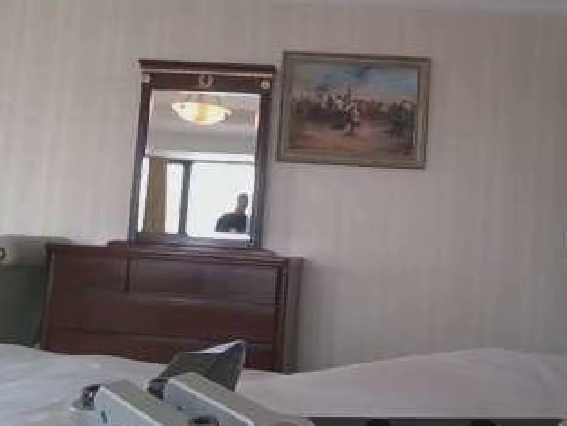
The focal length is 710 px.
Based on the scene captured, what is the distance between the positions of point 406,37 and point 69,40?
179.6 cm

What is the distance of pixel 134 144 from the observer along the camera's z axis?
12.635 feet

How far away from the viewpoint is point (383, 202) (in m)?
3.644

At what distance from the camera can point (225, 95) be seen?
12.333ft

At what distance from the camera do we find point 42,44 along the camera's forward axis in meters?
3.963

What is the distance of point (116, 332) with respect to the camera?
3336 mm

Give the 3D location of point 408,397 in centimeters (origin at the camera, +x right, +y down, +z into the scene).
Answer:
(15.6, 22.8, 87.0)

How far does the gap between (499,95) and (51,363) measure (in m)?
2.672

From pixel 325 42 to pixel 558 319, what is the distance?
1.878 meters

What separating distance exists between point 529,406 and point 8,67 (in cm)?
361.0

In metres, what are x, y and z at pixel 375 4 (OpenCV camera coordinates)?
(0.494, -1.106, 3.703)

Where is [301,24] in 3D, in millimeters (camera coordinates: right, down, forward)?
(104, -1001, 3760)

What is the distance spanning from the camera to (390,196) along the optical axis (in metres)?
3.640

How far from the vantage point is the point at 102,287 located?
3.364 metres

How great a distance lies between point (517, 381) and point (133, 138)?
121.05 inches

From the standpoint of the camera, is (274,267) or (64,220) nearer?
(274,267)

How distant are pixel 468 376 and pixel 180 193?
290.5 cm

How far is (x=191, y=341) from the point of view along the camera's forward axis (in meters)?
3.282

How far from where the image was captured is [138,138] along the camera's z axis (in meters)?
3.797
